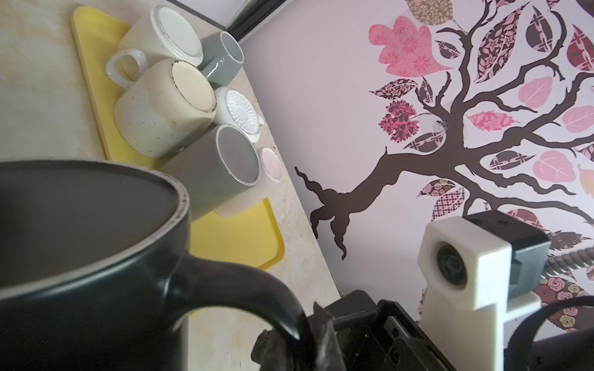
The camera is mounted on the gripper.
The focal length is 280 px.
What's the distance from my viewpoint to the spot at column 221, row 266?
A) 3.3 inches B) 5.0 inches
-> A
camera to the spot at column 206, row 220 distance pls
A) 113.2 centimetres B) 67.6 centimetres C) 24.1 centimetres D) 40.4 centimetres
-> D
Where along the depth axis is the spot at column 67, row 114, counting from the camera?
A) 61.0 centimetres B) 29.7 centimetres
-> B
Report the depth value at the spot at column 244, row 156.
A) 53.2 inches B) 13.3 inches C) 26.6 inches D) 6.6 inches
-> B
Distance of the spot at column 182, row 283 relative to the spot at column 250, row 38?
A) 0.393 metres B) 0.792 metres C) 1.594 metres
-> B
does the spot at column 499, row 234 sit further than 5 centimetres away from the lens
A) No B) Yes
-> B
